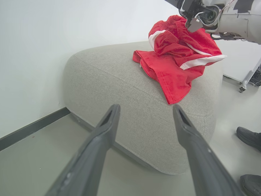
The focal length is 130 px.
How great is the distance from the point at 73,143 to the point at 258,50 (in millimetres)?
1860

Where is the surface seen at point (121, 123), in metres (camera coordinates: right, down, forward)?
(-0.028, 0.084, 0.432)

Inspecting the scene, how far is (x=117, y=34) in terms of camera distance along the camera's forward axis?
29.30 inches

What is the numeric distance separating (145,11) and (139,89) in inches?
26.83

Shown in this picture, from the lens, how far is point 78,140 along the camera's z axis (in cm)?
59.7

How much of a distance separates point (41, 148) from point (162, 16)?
1149 millimetres

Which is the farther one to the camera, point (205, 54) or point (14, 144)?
point (14, 144)

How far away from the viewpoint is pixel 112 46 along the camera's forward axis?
1.997 feet

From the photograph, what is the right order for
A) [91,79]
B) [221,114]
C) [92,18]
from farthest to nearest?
1. [221,114]
2. [92,18]
3. [91,79]

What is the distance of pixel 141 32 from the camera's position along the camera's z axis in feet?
3.012

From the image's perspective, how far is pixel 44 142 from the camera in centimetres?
56.5

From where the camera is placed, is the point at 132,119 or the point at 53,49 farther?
the point at 53,49

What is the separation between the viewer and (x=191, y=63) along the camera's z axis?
395 mm

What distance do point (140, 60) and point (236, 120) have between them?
94.9 centimetres

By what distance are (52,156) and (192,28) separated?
64.6cm

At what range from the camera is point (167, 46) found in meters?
0.410

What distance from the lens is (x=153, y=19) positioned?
3.146 feet

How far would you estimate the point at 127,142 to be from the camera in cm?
45.0

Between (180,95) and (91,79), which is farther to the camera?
(91,79)

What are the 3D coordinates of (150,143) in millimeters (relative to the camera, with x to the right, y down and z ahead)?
(61, 140, 398)

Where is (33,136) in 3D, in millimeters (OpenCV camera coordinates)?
(-408, 164, 576)

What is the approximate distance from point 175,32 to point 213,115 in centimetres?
27.7

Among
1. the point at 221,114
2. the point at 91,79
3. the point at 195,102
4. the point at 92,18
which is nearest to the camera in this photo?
the point at 195,102
